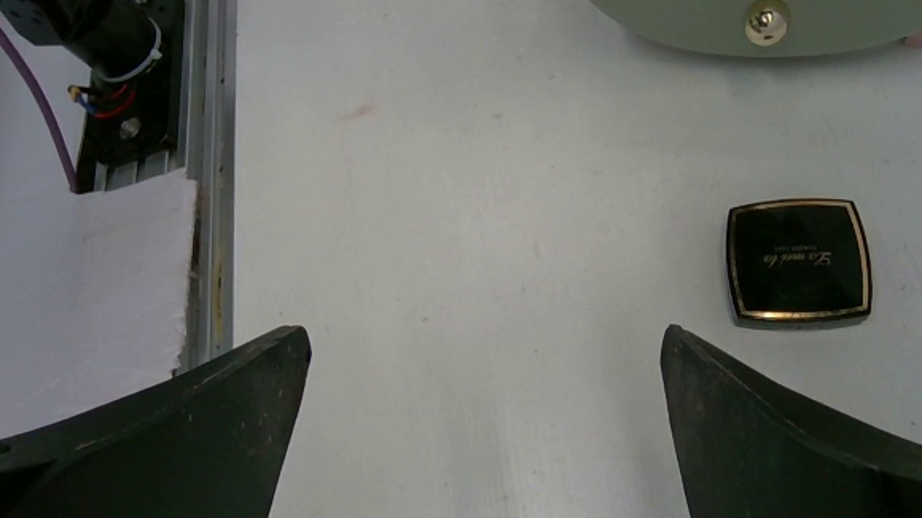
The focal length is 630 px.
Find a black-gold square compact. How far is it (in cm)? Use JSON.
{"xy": [798, 259], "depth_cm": 31.2}
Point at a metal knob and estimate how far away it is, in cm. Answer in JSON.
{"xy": [769, 15], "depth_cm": 32.3}
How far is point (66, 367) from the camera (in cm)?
43.7
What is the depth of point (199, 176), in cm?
47.7
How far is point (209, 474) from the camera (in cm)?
10.3
